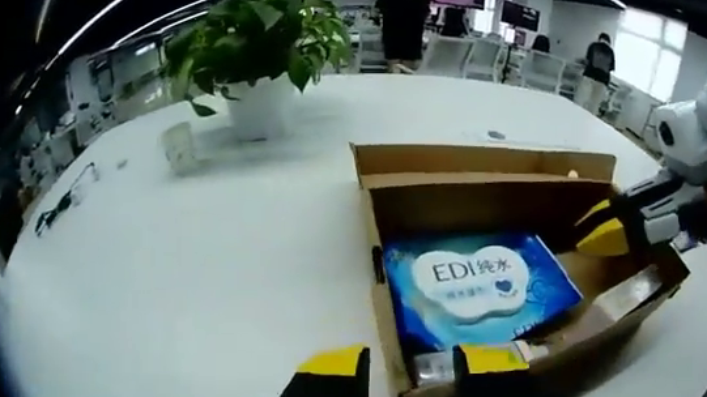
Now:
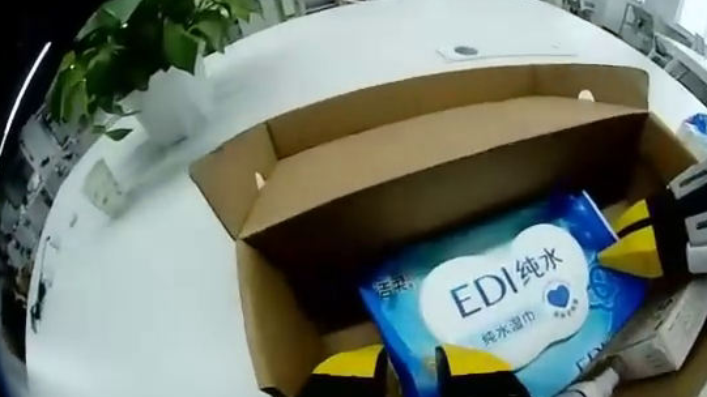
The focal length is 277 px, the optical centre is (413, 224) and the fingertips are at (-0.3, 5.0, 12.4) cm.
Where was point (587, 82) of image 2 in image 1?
[576, 165]
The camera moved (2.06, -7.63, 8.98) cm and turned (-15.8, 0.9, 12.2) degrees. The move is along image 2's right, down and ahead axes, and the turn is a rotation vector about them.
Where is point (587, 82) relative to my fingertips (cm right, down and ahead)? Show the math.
Same point in image 1: (576, 165)
Lens distortion: too large to triangulate
Estimated depth ≈ 20.3 cm
Right of the camera ≈ 16.9 cm
Down from the camera ≈ -13.7 cm
From the fingertips = (right, down, depth) - fingertips = (16.9, -13.7, 20.3) - (-0.3, 5.0, 12.4) = (17.2, -18.7, 7.9) cm
Between the fingers? no
